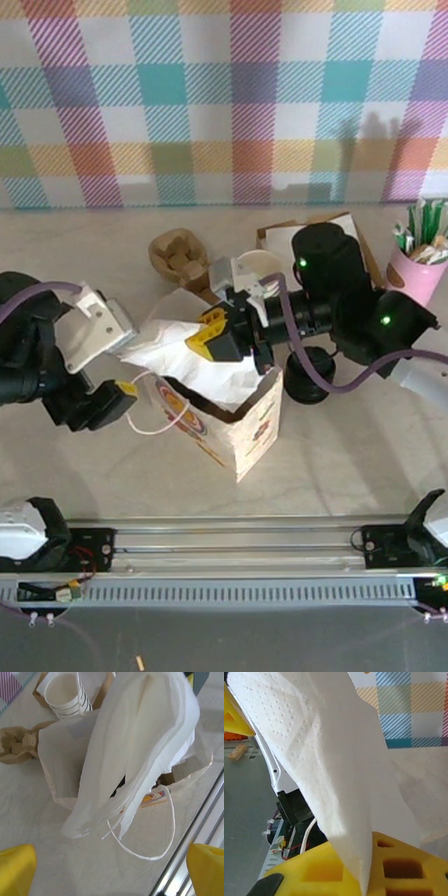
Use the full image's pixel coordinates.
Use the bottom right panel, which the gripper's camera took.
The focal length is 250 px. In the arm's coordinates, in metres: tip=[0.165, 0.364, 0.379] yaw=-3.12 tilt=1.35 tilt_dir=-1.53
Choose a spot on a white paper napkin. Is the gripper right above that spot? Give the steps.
White paper napkin: at (318, 764)
Where the gripper would land: (364, 847)
Gap right in the picture ≈ -0.007 m
Gap up in the picture ≈ -0.004 m
Picture right, in the arm's axes = (cos(yaw), sin(yaw)) = (cos(-3.12), sin(-3.12)) = (-1.000, -0.022)
Picture up, in the arm's axes = (-sin(yaw), cos(yaw)) = (0.022, -1.000)
Move = gap right × picture right + gap up × picture up = -0.007 × (-1.000, -0.022) + (-0.004) × (0.022, -1.000) = (0.007, 0.004) m
New position = tip + move = (0.165, 0.364) + (0.007, 0.004) = (0.172, 0.368) m
Length of the move = √(0.007² + 0.004²) = 0.008 m
Lined up (within 0.02 m)? 0.008 < 0.02, so yes
